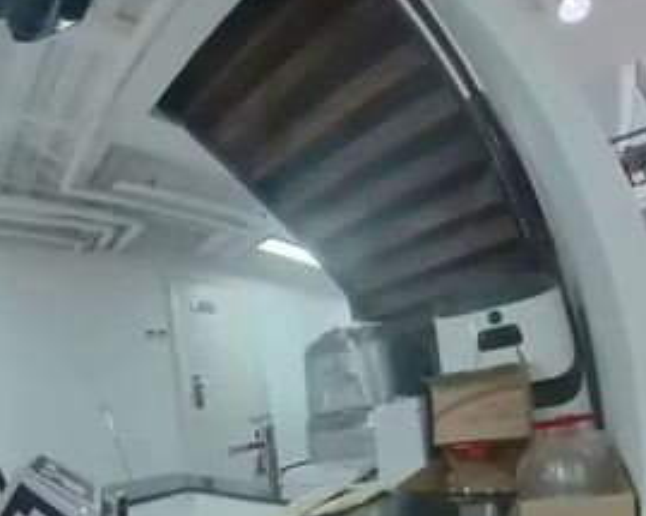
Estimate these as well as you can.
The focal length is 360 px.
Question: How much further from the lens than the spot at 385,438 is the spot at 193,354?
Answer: By about 6.1ft.

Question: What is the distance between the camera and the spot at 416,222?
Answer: About 7.4ft.

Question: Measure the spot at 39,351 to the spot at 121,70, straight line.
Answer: Straight line: 6.3ft.

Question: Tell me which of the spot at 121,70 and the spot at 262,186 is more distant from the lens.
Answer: The spot at 262,186 is further.

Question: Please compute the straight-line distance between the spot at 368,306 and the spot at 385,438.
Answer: I get 4.8ft.

